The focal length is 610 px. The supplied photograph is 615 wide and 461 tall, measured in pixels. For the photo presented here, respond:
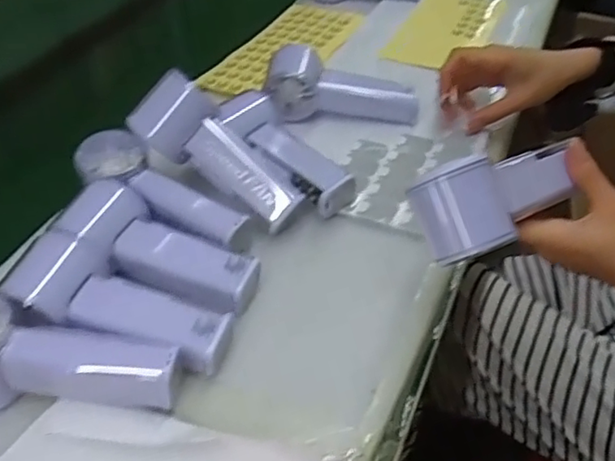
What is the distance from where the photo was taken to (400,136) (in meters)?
0.593

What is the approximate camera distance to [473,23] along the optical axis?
78.1cm

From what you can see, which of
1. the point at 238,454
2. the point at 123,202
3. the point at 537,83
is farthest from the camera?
the point at 537,83

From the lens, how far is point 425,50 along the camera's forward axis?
2.338 ft

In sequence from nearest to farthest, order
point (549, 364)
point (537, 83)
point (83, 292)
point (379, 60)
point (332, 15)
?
point (83, 292) < point (537, 83) < point (549, 364) < point (379, 60) < point (332, 15)

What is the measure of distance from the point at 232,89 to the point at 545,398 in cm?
45.4

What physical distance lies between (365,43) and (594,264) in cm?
41.3

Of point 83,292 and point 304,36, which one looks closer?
point 83,292

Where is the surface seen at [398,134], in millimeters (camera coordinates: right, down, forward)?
(89, -94, 598)

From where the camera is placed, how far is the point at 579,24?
157.7 cm

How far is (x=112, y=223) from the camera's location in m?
0.441

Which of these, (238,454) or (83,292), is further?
(83,292)

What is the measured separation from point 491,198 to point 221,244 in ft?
0.629

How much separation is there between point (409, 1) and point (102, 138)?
1.642 ft

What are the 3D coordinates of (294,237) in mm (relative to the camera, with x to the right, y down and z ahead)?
(-11, 5, 502)

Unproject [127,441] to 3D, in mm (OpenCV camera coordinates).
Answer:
(-106, 124, 361)

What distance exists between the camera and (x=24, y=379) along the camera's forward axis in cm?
36.7

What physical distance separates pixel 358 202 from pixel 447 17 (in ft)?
1.228

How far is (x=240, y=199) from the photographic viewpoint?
0.481m

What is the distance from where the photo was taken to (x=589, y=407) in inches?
23.50

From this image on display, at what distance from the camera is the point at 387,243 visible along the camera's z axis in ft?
1.605

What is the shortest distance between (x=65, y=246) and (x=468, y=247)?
270 millimetres

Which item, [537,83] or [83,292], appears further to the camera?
[537,83]
